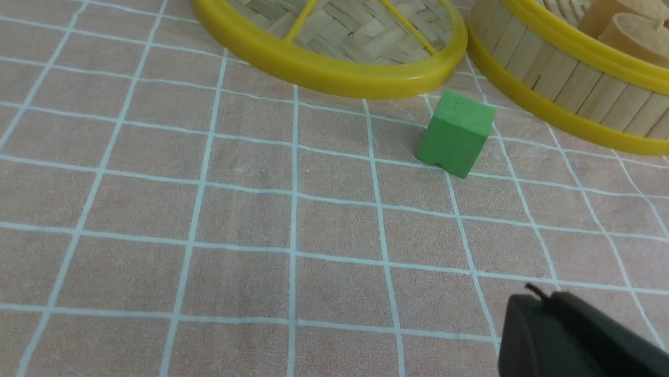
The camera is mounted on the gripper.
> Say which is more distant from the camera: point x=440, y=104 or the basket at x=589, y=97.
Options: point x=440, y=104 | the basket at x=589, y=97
the basket at x=589, y=97
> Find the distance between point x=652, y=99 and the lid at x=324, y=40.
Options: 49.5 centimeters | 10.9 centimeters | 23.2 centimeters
23.2 centimeters
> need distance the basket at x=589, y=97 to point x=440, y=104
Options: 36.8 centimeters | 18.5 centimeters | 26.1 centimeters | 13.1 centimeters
13.1 centimeters
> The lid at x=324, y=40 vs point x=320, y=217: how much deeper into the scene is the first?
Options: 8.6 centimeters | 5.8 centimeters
8.6 centimeters
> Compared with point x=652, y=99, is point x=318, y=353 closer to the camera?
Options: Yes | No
Yes
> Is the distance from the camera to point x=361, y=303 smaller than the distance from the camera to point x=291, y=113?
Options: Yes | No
Yes
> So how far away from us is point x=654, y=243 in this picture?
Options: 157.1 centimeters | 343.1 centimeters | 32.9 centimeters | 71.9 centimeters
32.9 centimeters
